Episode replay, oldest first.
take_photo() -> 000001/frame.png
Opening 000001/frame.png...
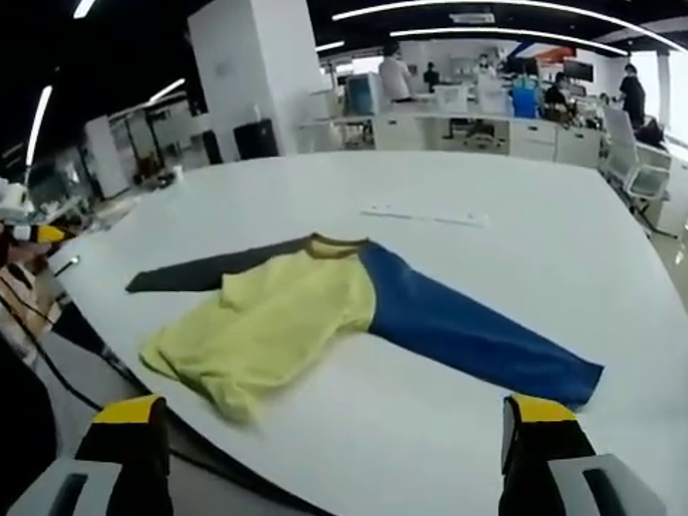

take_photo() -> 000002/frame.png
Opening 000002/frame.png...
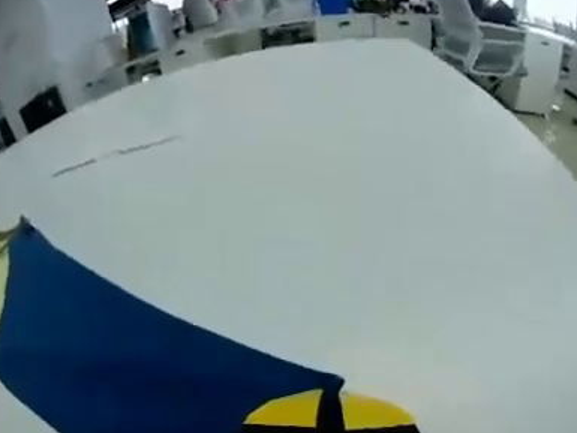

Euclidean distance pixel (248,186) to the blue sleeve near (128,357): 17.9 cm
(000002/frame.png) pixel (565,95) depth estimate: 244.7 cm
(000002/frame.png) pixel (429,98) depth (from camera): 40.0 cm
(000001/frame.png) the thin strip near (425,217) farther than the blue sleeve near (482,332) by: 29.8 cm
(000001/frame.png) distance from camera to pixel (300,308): 44.5 cm
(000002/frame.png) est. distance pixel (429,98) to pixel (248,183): 29.3 cm
